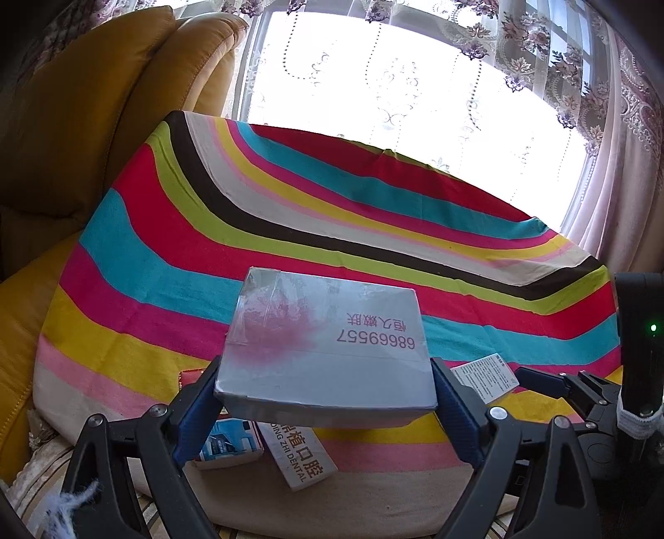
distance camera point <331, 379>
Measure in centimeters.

The camera is 9.0cm from point <331, 379>.

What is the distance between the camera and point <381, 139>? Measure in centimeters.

It's roughly 54.6cm from the lens.

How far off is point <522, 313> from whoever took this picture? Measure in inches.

Roughly 13.6in from the viewpoint.

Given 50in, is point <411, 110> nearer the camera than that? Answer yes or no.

yes

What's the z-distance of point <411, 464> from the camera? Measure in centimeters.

Point <411, 464> sits about 13.9cm away.

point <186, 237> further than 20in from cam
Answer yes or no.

no

